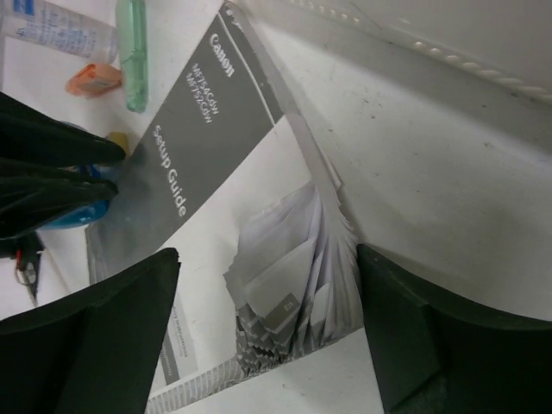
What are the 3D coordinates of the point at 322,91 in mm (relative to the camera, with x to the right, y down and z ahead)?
(21, -55, 160)

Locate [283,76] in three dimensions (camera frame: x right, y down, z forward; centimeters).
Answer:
(0.3, -6.8, 17.4)

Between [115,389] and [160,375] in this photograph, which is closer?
[115,389]

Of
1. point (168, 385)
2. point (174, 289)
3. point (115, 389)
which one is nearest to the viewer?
point (115, 389)

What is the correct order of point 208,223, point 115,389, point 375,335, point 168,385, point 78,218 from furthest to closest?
point 78,218 > point 168,385 > point 208,223 > point 375,335 > point 115,389

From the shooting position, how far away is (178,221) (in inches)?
8.69

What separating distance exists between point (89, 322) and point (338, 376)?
12.5cm

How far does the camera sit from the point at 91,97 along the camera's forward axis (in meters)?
0.325

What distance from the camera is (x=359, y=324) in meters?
0.117

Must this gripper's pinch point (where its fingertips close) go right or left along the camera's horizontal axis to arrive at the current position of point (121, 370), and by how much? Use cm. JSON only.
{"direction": "left", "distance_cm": 3.9}

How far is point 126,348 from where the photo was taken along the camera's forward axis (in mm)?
99

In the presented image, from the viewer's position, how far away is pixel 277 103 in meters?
0.161

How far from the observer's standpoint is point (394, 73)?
137mm

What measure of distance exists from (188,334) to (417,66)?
0.188 m

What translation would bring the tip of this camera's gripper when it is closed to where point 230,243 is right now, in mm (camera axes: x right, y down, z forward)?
(-20, -1, 35)

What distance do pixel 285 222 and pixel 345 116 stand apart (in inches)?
2.34

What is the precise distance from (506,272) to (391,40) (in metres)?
0.098

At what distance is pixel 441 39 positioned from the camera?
4.87 inches

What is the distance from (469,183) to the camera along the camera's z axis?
12.3cm

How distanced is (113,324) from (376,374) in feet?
0.290

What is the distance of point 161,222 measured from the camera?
23.4 centimetres

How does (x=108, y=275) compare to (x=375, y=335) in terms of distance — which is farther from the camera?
(x=108, y=275)

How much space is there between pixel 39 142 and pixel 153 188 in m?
0.073

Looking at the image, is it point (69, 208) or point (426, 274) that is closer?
point (426, 274)

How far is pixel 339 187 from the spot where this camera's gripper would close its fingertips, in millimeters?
45

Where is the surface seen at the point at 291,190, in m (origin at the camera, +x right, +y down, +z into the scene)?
(0.006, -0.009, 0.153)

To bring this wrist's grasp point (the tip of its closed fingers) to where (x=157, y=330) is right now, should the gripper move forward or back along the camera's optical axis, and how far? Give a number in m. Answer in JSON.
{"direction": "back", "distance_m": 0.025}
